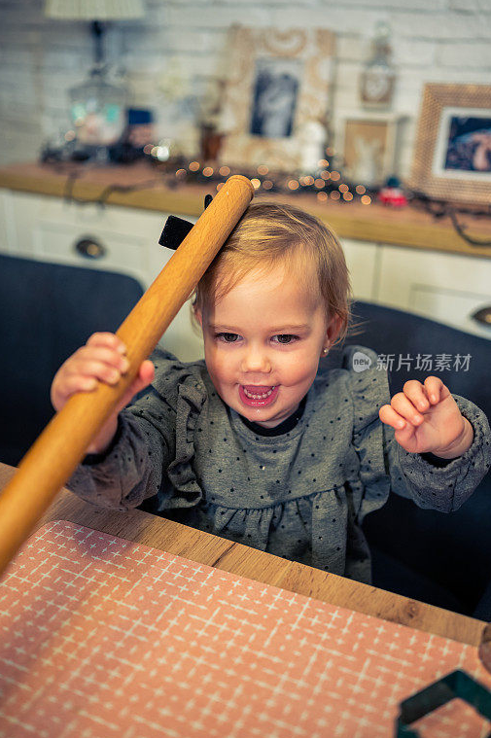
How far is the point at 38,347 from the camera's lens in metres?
1.31

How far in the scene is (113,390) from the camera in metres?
0.55

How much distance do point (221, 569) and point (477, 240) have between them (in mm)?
1069

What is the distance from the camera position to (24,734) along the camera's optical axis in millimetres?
479

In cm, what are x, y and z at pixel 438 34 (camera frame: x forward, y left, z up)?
(183, -51, 88)

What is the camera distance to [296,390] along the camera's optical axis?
2.78 feet

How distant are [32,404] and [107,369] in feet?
2.77

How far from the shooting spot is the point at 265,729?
0.49 m

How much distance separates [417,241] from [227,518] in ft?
2.90

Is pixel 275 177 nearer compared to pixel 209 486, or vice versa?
pixel 209 486

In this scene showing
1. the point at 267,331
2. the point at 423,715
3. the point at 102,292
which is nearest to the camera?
the point at 423,715

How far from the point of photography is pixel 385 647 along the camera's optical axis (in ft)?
1.83

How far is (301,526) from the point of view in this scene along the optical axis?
0.92m

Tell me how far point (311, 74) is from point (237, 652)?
1732mm

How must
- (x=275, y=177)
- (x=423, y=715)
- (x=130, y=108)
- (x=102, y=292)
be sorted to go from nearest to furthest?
1. (x=423, y=715)
2. (x=102, y=292)
3. (x=275, y=177)
4. (x=130, y=108)

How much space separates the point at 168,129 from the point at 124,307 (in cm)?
126

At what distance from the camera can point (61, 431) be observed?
52 centimetres

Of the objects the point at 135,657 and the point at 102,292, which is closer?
the point at 135,657

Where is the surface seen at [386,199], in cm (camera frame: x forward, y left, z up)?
(169, -34, 41)

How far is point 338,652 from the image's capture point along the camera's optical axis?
1.80 ft

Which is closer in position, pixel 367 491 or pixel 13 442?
pixel 367 491

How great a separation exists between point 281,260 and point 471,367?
298 millimetres

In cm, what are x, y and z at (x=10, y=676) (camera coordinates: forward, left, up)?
(52, 17, -23)
